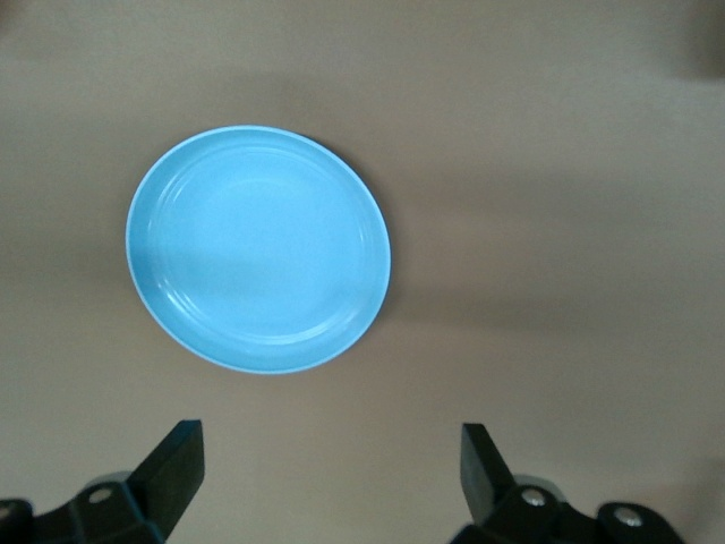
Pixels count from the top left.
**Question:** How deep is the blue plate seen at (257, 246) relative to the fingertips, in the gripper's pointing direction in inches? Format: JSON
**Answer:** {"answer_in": 7.5}

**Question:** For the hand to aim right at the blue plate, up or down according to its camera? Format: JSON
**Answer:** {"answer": "up"}

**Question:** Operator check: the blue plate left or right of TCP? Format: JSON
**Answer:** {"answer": "left"}

